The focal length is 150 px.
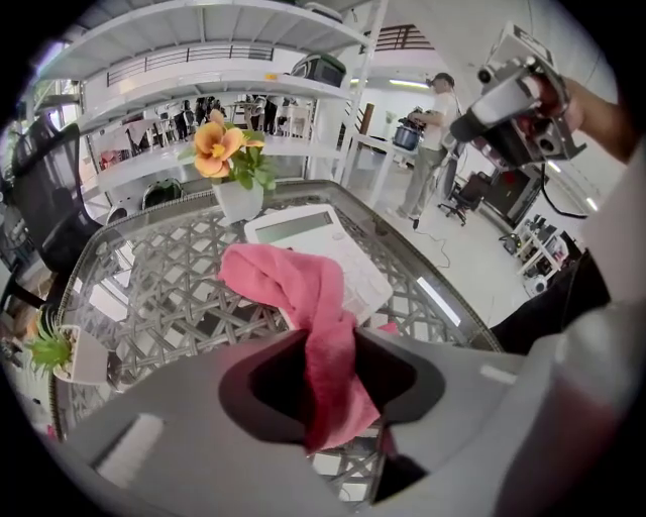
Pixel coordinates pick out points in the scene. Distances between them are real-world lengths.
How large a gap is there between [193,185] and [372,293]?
1.685m

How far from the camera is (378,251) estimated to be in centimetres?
24.1

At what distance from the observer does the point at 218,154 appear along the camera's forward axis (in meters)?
0.124

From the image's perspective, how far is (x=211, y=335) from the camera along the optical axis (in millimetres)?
118

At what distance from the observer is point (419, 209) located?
167.0cm

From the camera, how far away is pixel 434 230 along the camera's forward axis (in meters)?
1.858

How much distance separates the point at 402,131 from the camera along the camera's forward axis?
1164 millimetres

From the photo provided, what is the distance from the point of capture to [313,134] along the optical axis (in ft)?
3.994

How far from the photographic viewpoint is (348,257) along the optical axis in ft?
0.574

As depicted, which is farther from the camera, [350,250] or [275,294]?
[350,250]

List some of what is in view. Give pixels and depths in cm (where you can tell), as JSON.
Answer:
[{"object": "pink cloth", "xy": [294, 288], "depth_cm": 11.2}, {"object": "white calculator", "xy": [304, 225], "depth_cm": 17.8}, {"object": "wicker desk", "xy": [152, 294]}]

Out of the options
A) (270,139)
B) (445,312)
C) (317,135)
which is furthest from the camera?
(317,135)

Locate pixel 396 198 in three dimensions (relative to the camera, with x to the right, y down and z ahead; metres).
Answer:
(1.147, -0.940, 2.256)

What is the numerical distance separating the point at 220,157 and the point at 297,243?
12.7cm

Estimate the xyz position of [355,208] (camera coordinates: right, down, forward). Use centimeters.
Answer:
(6.7, -10.6, 32.5)

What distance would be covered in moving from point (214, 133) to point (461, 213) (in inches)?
146.00

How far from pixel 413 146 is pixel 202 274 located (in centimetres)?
189.5

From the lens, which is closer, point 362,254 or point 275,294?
point 275,294
